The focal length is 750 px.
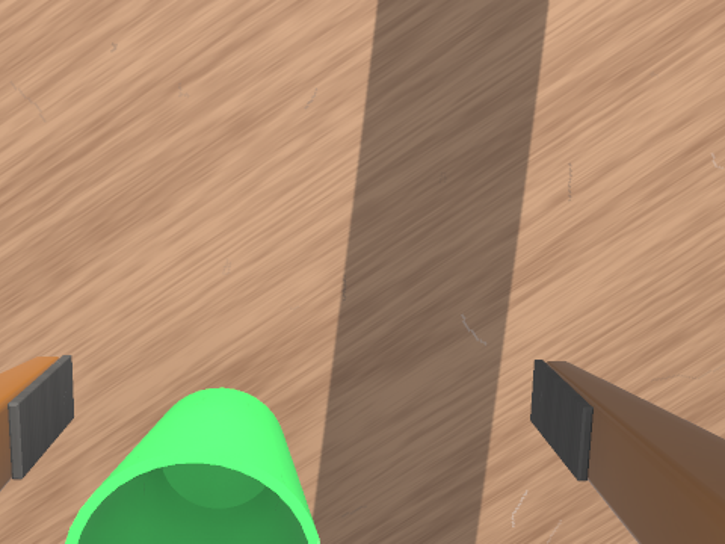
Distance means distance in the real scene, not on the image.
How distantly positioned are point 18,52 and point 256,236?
9.6 centimetres

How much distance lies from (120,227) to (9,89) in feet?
0.183

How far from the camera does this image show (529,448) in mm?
280

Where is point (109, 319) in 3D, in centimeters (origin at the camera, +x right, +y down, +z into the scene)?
(-8.7, 1.6, 25.6)

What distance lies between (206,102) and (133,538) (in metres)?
0.141

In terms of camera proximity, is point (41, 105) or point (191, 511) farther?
point (191, 511)

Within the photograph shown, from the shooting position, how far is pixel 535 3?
252 mm

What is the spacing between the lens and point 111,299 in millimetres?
255

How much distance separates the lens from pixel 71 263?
0.826 ft

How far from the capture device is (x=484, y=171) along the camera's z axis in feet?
0.853

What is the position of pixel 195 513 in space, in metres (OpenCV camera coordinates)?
(-0.059, 0.085, 0.263)

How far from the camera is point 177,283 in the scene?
0.841 feet

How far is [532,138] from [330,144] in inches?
2.74

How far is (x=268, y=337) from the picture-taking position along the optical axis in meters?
0.263

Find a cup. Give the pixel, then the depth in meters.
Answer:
(203,488), 0.267 meters

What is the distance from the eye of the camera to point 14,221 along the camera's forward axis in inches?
9.73
